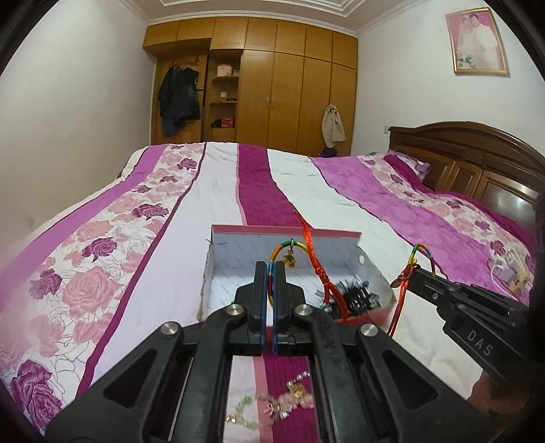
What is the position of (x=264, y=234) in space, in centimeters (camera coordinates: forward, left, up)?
(34.3, 0.7, -2.9)

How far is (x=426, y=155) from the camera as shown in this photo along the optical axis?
4.083 ft

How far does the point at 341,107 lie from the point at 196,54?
7.430 feet

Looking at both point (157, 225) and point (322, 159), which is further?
point (322, 159)

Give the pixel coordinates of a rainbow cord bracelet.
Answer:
(284, 245)

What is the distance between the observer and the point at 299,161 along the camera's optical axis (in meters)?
1.218

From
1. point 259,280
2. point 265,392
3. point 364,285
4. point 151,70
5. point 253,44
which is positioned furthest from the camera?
point 151,70

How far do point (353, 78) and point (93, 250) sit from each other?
317.9cm

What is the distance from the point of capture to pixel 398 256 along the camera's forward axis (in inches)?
16.79

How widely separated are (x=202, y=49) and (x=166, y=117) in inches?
44.39

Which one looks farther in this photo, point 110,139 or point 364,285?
point 110,139

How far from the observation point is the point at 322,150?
2.641m

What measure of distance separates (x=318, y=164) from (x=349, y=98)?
1.897 m

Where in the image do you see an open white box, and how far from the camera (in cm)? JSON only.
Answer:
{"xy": [238, 252], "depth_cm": 35.4}

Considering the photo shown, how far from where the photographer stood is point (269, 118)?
2.404 meters

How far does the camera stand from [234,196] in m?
0.734

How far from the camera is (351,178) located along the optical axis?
1.112m

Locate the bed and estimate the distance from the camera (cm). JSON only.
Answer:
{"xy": [211, 190], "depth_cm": 75.7}

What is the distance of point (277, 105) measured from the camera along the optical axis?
2.342m

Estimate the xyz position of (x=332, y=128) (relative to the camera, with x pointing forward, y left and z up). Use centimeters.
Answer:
(246.5, -82.6, 115.2)
